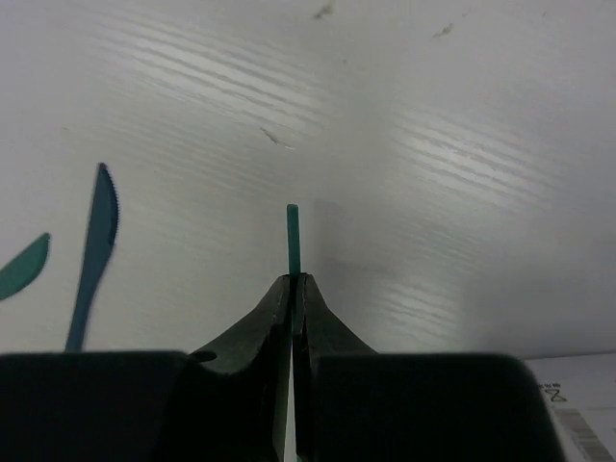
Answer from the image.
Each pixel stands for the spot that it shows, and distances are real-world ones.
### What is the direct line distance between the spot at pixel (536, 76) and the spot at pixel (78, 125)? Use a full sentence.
The Euclidean distance from the spot at pixel (536, 76) to the spot at pixel (78, 125) measures 19.1cm.

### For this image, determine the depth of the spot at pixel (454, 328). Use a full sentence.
From where the picture was taken, the spot at pixel (454, 328) is about 17.0cm away.

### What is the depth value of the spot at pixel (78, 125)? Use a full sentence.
In this image, the depth of the spot at pixel (78, 125) is roughly 17.0cm.

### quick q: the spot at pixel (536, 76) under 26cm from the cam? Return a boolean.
true

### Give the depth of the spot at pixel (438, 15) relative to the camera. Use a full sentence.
Measured from the camera, the spot at pixel (438, 15) is 13.8cm away.

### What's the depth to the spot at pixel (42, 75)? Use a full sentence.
From the lens, the spot at pixel (42, 75) is about 16.6cm away.

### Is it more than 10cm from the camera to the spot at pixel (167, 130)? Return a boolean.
true

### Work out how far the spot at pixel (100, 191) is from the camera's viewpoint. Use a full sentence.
From the viewpoint of this photo, the spot at pixel (100, 191) is 17.6cm away.

